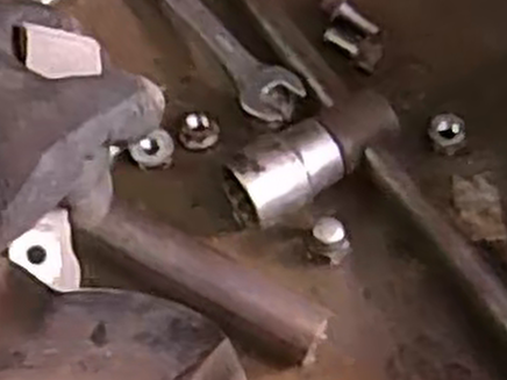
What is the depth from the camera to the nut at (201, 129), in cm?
53.0
